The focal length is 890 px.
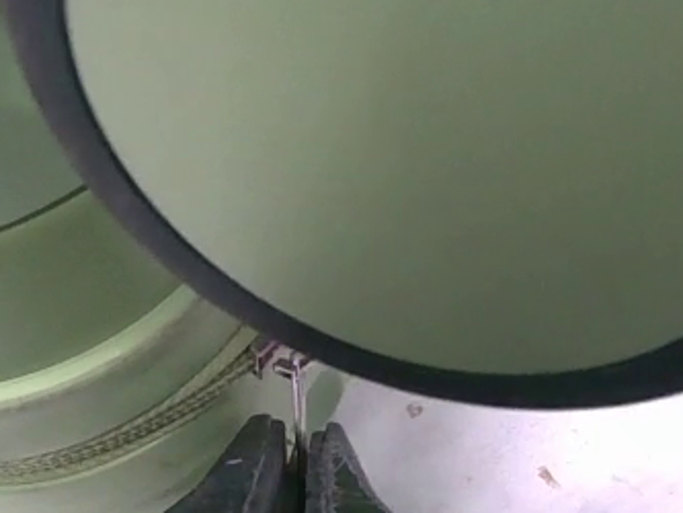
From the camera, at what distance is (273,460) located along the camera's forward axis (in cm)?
11.8

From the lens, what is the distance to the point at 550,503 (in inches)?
9.59

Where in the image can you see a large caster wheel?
(454, 76)

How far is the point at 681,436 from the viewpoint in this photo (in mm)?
253

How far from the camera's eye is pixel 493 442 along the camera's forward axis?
255 millimetres
